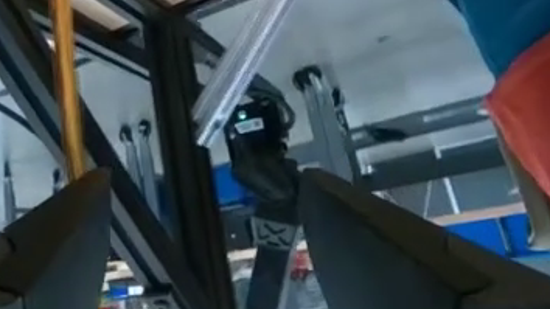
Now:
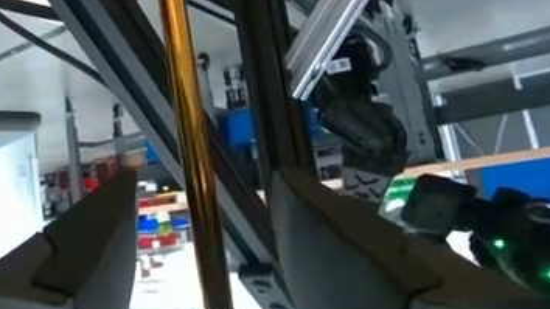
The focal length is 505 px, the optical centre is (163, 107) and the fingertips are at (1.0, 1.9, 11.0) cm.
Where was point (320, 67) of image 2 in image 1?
[223, 118]
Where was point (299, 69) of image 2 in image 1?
[203, 119]
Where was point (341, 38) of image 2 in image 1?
[239, 92]
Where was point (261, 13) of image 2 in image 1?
[172, 70]
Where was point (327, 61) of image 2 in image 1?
[229, 113]
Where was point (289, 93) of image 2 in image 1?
[194, 141]
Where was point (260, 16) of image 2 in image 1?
[171, 73]
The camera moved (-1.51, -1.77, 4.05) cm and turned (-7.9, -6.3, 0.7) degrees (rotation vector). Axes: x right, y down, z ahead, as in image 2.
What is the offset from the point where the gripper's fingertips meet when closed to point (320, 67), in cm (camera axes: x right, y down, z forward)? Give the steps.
Same point in image 1: (223, 118)
Lens distortion: small
Without the rotation = (223, 118) rotated by (7.9, 6.3, -0.7) degrees = (281, 46)
Parallax in x = 281 - 320 = -39 px
Pixels from centre = 281 - 163 = 118 px
Depth = (focal length * move right - pixels from centre * move ahead) / parallax = (505 * (-1.51) - 118 * 4.05) / (-39) = (-762.55 - 477.9) / (-39) = -1240.45 / (-39) = 31.8 cm
Right of the camera = (x - centre x) * depth / focal length = (320 - 163) * 31.8 / 505 = 9.9 cm
Down from the camera = (y - centre y) * depth / focal length = (67 - 107) * 31.8 / 505 = -2.5 cm
Offset = (right, down, depth) - fingertips = (9.9, -2.5, 31.8) - (1.0, 1.9, 11.0) = (8.9, -4.4, 20.8) cm
Would the fingertips close on that exact spot? no
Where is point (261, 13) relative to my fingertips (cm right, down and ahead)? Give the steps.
Same point in image 1: (172, 70)
Lens distortion: small
Without the rotation = (172, 70) rotated by (7.9, 6.3, -0.7) degrees = (228, -2)
Parallax in x = 228 - 261 = -33 px
Pixels from centre = 228 - 163 = 65 px
Depth = (focal length * move right - pixels from centre * move ahead) / parallax = (505 * (-1.51) - 65 * 4.05) / (-33) = (-762.55 - 263.25) / (-33) = -1025.8 / (-33) = 31.1 cm
Right of the camera = (x - centre x) * depth / focal length = (261 - 163) * 31.1 / 505 = 6.0 cm
Down from the camera = (y - centre y) * depth / focal length = (13 - 107) * 31.1 / 505 = -5.8 cm
Offset = (right, down, depth) - fingertips = (6.0, -5.8, 31.1) - (1.0, 1.9, 11.0) = (5.0, -7.7, 20.1) cm
Would the fingertips close on that exact spot? no
